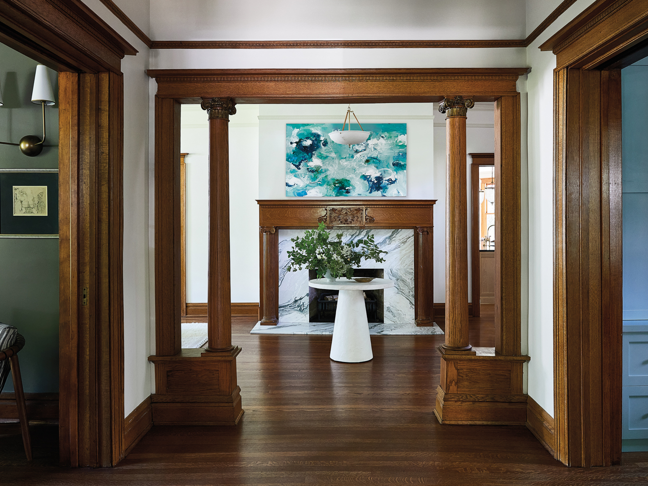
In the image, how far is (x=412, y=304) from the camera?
6220 mm

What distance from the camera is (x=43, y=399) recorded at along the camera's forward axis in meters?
3.09

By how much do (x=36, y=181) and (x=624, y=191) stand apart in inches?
152

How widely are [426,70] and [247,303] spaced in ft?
15.9

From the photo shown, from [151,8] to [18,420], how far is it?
298 cm

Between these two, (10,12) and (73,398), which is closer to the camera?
(10,12)

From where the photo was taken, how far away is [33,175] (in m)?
3.09

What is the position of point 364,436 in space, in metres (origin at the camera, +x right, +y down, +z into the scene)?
(0.26, 1.25, 2.79)

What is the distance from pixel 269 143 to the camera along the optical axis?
6.26 meters

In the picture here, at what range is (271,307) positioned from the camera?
617 centimetres

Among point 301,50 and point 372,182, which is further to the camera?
point 372,182

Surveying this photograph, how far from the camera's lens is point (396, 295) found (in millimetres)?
6238

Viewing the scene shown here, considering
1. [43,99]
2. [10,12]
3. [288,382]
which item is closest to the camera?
[10,12]

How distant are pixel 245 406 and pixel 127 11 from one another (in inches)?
110

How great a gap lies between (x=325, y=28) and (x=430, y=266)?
3.96m

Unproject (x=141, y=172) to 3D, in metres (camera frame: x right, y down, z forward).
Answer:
(-1.20, -0.46, 2.85)

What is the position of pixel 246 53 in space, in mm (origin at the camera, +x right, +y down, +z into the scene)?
(-537, -1313, 3009)

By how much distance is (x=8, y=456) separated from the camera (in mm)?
2551

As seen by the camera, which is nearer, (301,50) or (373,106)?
(301,50)

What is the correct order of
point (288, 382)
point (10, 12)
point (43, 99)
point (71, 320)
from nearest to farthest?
point (10, 12) < point (71, 320) < point (43, 99) < point (288, 382)

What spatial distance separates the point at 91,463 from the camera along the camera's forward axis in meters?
2.45

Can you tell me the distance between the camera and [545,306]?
269 centimetres

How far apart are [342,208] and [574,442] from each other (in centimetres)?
418
